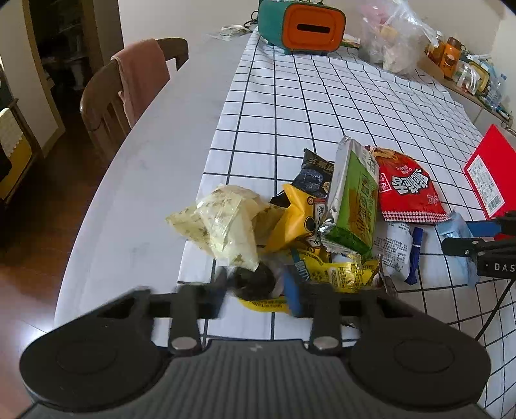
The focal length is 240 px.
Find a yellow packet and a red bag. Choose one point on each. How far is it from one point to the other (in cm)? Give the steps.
Yellow packet: at (298, 224), depth ~ 17.3 cm
Red bag: at (407, 195), depth ~ 20.2 cm
Gap in the image plane ~ 12.0 cm
Depth gap = 20.2 - 17.3 = 2.9 cm
Total distance = sqrt(gap in the image plane**2 + depth gap**2) = sqrt(12.0**2 + 2.9**2) = 12.3 cm
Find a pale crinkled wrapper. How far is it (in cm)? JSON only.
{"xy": [221, 221], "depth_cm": 14.7}
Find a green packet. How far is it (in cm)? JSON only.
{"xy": [346, 230], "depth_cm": 15.7}
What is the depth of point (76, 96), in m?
1.94
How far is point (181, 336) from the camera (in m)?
0.06
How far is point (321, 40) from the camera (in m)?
0.48
